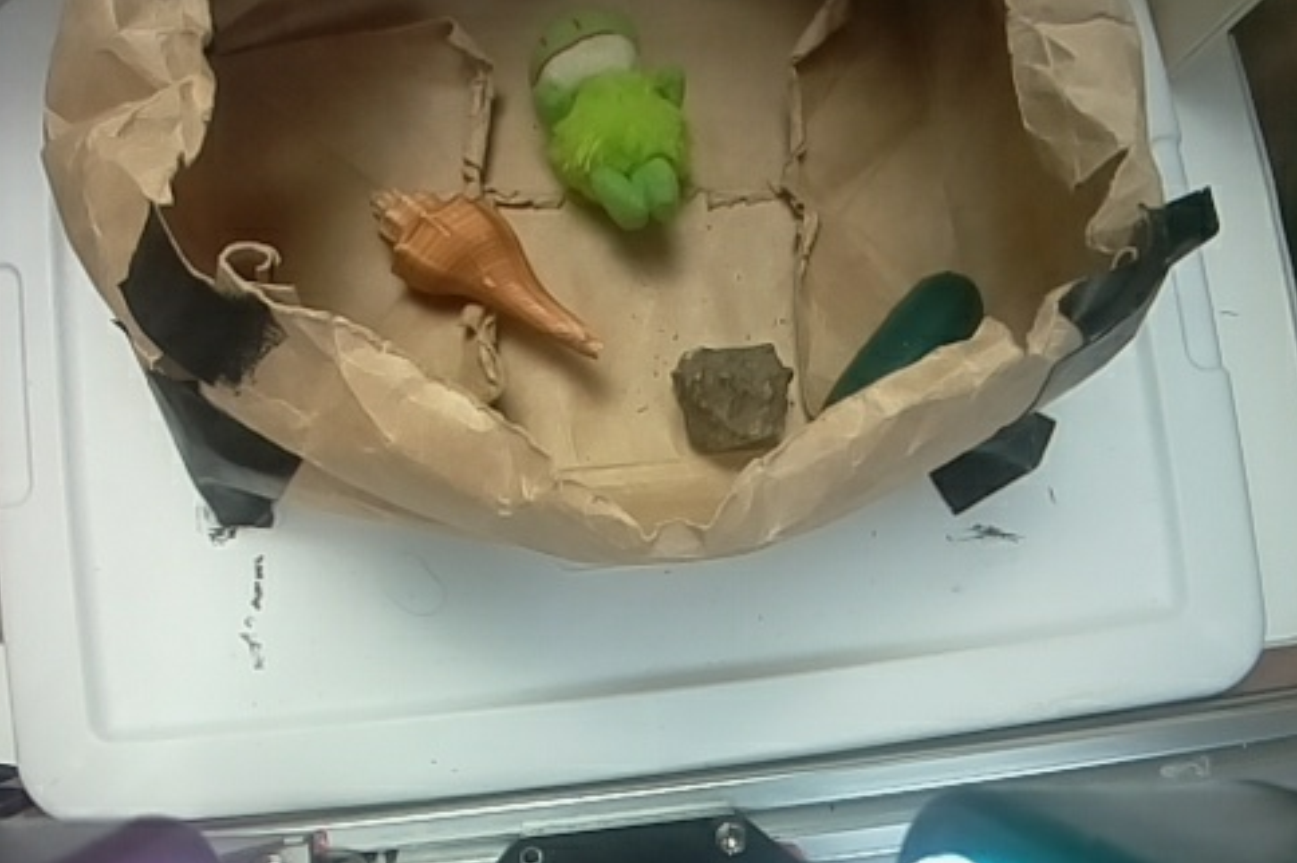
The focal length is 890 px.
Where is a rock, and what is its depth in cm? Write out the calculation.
Location: (730, 395)
Opposite edges: (730, 345), (735, 455)
Size in pixels = √((735 − 730)² + (455 − 345)²) = 110 px
Actual size ≈ 3.4 cm
Distance = focal length × actual size / size in pixels = 890 × 3.4 / 110 = 27.5 cm
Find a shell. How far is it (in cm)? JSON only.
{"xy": [481, 272], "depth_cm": 26.3}
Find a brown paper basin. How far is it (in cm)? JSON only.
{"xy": [523, 481], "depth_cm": 16.2}
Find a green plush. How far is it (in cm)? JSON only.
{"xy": [617, 119], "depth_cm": 26.4}
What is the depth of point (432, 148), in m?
0.290
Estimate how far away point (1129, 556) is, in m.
0.283
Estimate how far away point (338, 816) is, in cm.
29.1
